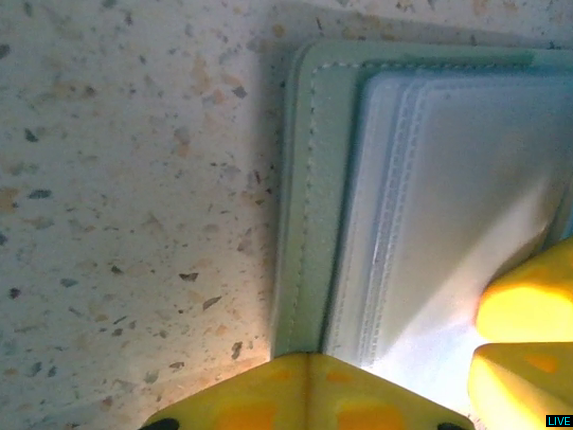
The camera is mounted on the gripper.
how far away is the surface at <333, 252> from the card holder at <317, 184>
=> 1.5 cm
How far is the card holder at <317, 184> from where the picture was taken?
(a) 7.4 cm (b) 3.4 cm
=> (a) 7.4 cm
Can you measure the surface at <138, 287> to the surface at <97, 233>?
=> 1.2 cm
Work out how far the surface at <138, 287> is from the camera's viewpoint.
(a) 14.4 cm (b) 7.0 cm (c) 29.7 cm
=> (b) 7.0 cm
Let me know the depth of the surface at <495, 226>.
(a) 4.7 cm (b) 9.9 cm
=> (b) 9.9 cm
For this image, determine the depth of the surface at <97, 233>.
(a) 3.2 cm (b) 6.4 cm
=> (b) 6.4 cm
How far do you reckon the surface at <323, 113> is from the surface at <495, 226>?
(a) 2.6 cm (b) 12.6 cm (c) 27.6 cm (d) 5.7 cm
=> (d) 5.7 cm
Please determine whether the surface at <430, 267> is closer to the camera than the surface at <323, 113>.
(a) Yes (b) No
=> (b) No
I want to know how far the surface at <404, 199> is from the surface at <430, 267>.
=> 2.2 cm
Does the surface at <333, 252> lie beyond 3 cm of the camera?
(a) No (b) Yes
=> (b) Yes
